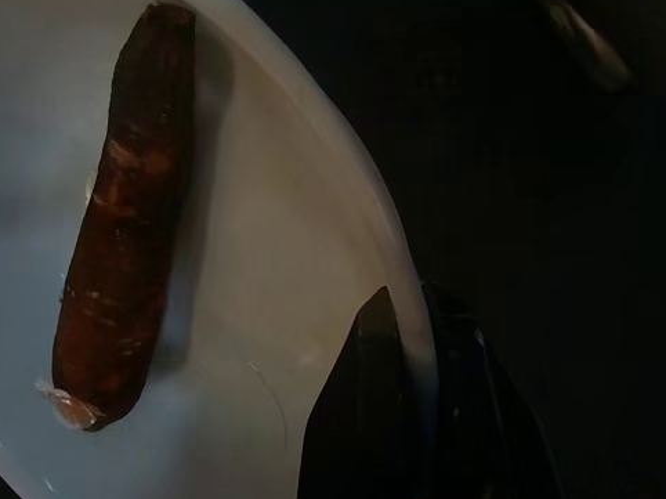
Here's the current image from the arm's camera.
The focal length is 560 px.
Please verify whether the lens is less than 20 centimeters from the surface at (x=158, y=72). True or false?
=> true
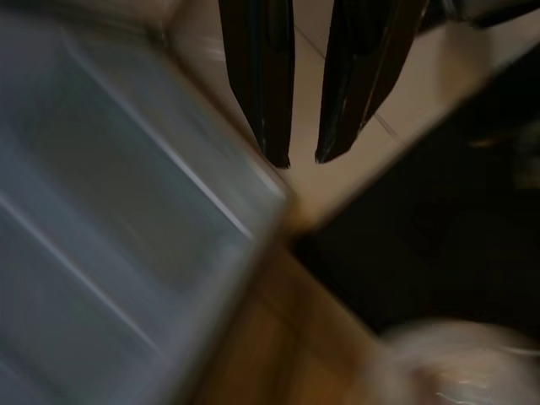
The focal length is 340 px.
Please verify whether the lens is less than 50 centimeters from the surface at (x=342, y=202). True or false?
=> false
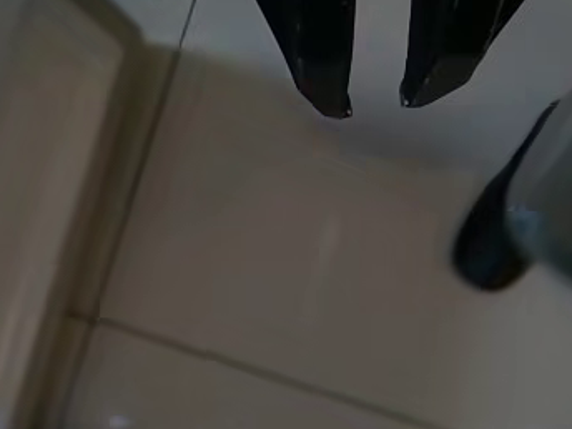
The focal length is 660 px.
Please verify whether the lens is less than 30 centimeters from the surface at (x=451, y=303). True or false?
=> false
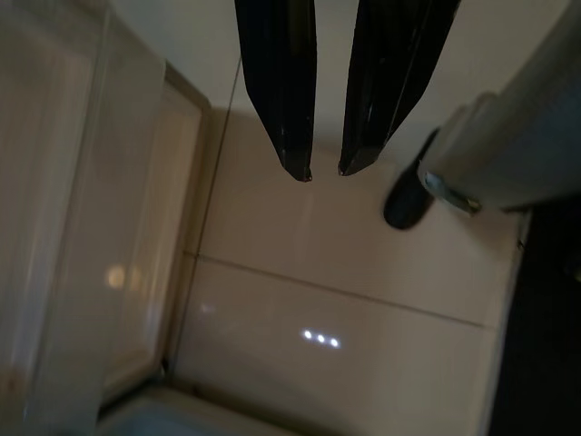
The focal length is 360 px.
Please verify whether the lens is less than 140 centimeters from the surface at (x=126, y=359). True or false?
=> true
